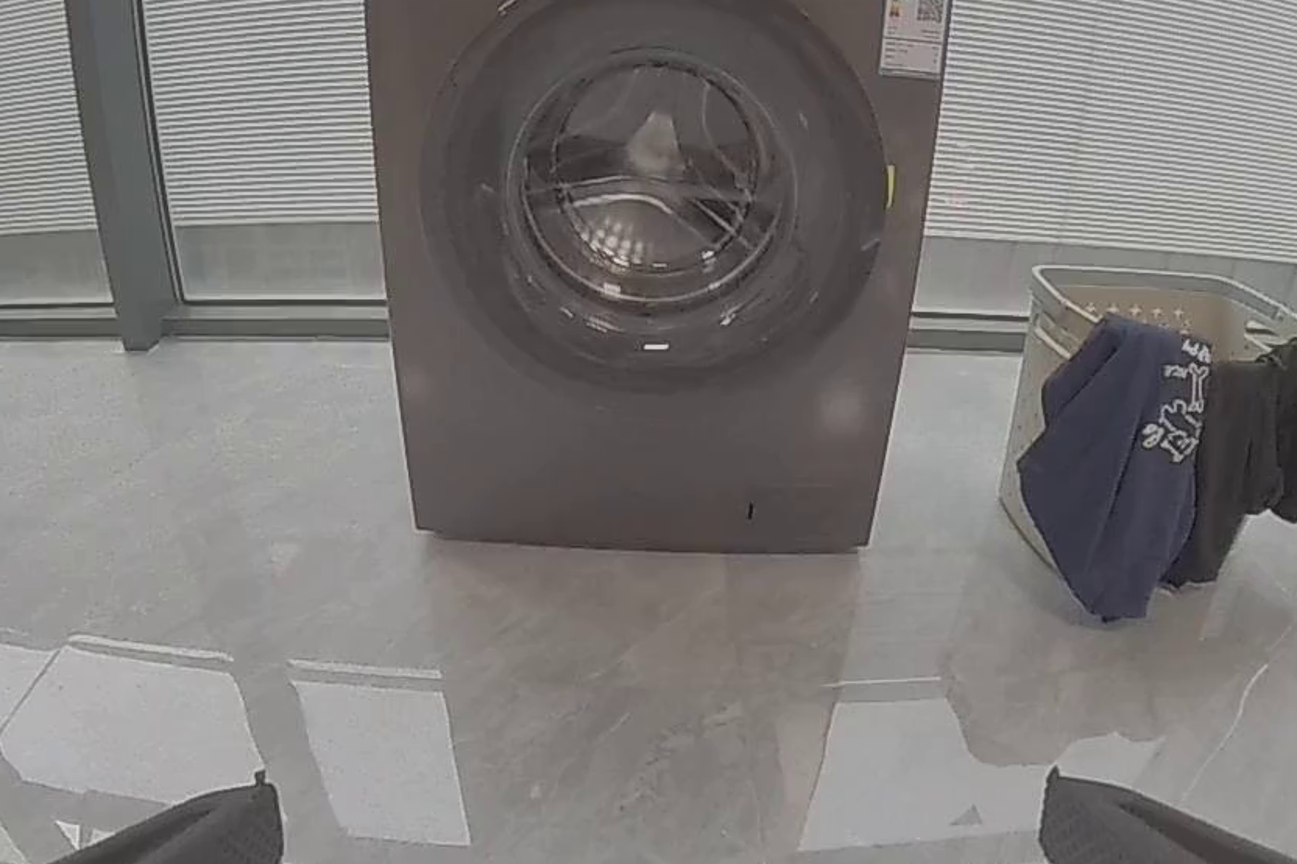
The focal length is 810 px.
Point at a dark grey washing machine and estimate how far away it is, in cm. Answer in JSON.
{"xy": [650, 52], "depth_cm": 76.6}
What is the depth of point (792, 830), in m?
0.676
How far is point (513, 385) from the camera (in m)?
0.932
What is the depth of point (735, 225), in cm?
84.8
